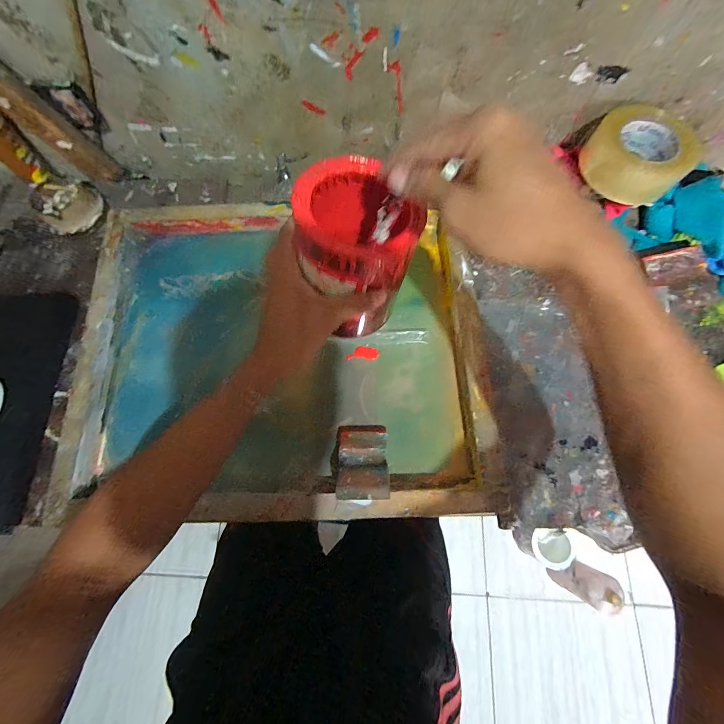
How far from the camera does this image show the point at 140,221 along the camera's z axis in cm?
52.7

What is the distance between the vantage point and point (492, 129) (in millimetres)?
175

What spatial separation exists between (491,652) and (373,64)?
1316 millimetres

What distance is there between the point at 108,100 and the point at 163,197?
142 millimetres

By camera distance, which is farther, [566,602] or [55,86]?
[566,602]

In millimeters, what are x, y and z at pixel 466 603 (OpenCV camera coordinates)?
(297, 686, 950)

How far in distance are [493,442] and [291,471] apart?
10.20 inches

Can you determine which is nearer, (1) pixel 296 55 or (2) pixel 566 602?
(1) pixel 296 55

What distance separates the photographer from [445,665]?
0.42 m

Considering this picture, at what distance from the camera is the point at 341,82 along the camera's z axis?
0.47 meters

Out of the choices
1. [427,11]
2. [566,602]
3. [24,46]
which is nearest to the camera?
[427,11]

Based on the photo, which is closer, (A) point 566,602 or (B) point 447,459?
(B) point 447,459

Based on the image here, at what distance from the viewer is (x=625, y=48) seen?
0.42m

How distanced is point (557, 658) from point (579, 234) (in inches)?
45.61

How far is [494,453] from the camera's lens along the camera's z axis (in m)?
0.40

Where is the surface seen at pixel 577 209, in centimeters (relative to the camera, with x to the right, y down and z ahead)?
(11.1, -7.8, 17.1)

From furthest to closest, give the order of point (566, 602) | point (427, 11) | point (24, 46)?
point (566, 602) → point (24, 46) → point (427, 11)

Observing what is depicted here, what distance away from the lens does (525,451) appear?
0.44 m

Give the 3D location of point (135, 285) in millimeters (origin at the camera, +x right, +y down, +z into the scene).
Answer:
(-356, -121, 525)

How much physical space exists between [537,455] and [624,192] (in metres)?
0.39

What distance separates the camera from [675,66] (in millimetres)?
435

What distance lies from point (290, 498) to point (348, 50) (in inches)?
22.61

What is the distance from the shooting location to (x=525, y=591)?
0.93m
